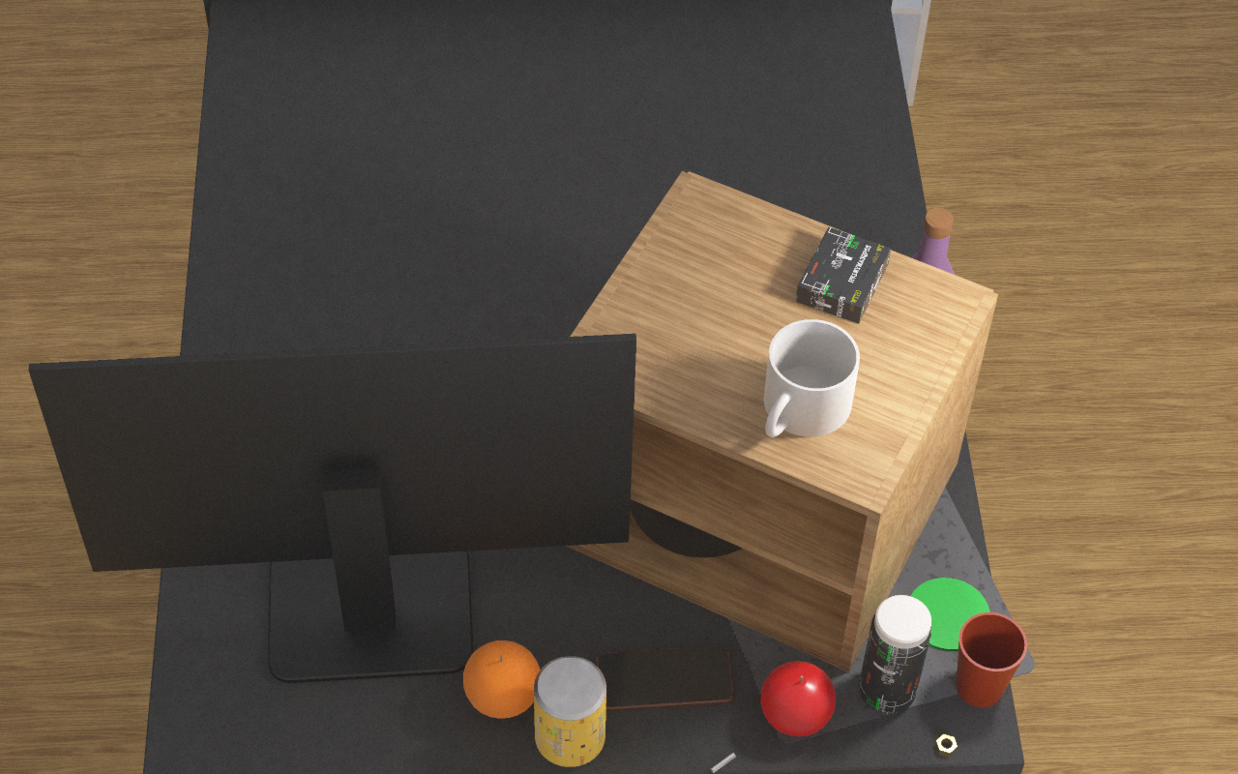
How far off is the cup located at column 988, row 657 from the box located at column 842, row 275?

45 cm

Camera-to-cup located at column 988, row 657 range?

237 cm

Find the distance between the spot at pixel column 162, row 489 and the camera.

220 cm

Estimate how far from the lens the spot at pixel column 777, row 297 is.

230 cm

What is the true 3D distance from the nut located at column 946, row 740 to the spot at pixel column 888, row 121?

90 cm

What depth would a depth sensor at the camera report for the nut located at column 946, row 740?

233 cm

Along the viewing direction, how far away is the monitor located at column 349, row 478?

219 cm

